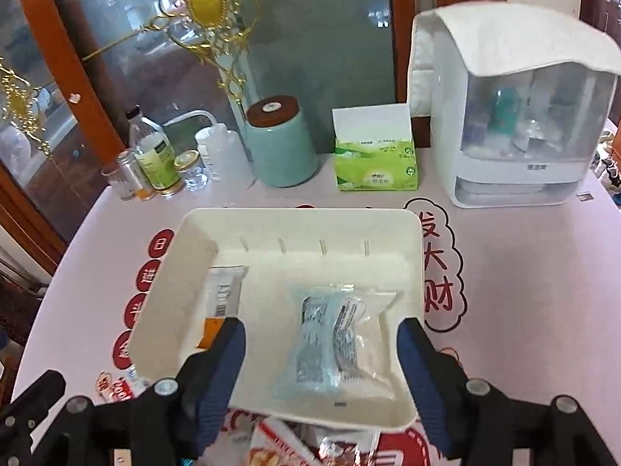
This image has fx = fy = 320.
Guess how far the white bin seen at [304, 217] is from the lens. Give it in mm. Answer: Roughly 399 mm from the viewpoint.
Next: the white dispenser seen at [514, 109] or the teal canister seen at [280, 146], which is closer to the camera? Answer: The white dispenser is closer.
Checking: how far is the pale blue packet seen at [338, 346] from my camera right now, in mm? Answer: Close to 323 mm.
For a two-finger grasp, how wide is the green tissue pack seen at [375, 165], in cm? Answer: The green tissue pack seen at [375, 165]: about 12.5 cm.
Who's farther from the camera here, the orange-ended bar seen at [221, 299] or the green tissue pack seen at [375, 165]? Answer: It's the green tissue pack.
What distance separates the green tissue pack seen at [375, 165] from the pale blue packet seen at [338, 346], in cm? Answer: My estimate is 27.6 cm.
